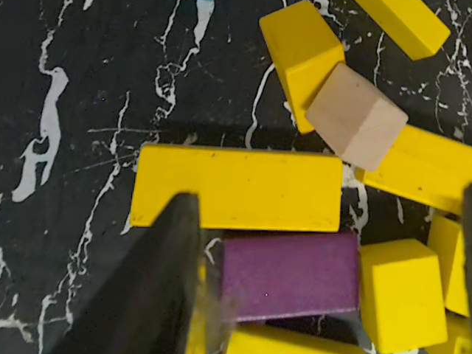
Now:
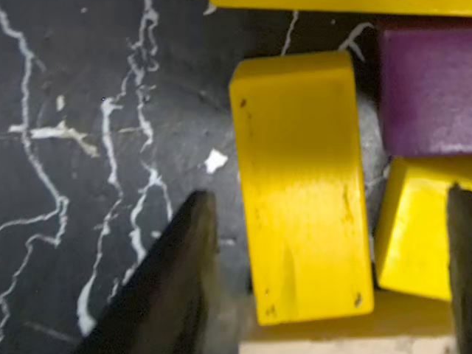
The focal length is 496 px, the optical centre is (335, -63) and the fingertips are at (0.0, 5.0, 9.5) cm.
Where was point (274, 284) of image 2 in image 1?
out of view
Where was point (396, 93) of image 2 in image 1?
[230, 281]
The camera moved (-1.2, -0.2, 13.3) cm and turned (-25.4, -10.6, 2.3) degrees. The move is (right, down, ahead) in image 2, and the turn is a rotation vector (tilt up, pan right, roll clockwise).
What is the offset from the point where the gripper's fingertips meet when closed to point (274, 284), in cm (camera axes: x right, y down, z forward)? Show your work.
Match in image 1: out of view, so can't triangulate
Depth ≈ 11.9 cm
Right of the camera ≈ -1.4 cm
Down from the camera ≈ 7.8 cm
Offset = (right, down, depth) − fingertips = (-1.4, 7.8, 11.9) − (0.0, 5.0, 9.5) = (-1.4, 2.8, 2.4) cm
Between the fingers? no
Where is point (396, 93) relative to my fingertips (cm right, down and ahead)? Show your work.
Match in image 1: (230, 281)
Lens distortion: small, but non-square pixels can throw off triangulation
Depth ≈ 11.4 cm
Right of the camera ≈ 1.4 cm
Down from the camera ≈ 3.4 cm
Offset = (right, down, depth) − fingertips = (1.4, 3.4, 11.4) − (0.0, 5.0, 9.5) = (1.4, -1.6, 1.9) cm
Between the fingers? no
